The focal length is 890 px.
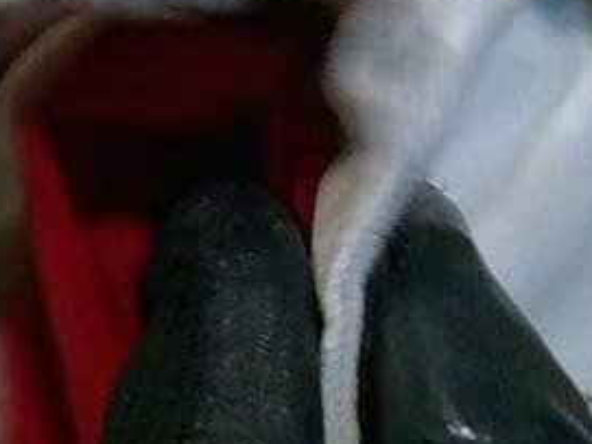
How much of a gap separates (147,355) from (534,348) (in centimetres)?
2.7

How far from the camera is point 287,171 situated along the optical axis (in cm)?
8.4

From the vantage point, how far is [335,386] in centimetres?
6.7

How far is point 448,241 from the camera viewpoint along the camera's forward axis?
0.069m

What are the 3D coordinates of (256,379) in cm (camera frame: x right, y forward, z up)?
(-0.3, 6.1, -1.1)

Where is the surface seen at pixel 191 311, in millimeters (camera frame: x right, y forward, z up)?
(-8, 64, -6)

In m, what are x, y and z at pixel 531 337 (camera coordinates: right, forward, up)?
(0.017, 0.065, -0.008)

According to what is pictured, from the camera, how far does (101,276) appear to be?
0.088 meters

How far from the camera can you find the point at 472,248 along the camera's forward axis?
70 mm

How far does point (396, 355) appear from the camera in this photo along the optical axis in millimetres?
63

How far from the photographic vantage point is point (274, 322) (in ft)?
0.212

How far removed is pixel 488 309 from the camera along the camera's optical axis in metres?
0.065

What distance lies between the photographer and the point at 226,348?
6.2 cm
